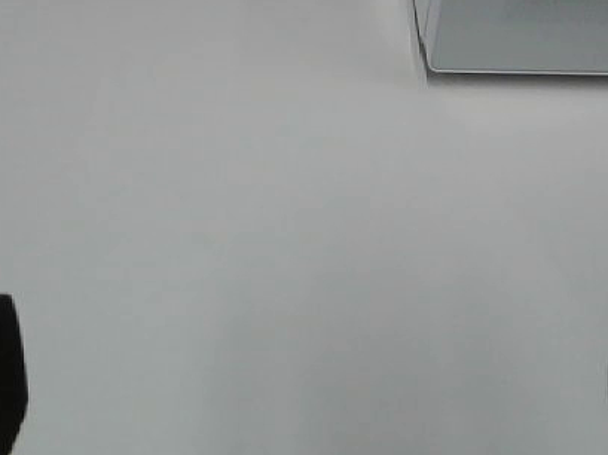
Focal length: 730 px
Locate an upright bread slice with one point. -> Not in this picture.
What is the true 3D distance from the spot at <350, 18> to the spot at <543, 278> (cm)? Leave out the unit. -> 27.9
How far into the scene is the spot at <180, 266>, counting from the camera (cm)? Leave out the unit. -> 44.6
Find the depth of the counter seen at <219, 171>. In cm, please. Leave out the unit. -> 49.4
